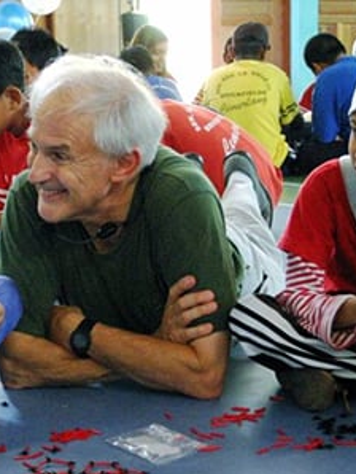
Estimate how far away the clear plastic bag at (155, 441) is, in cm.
223.0
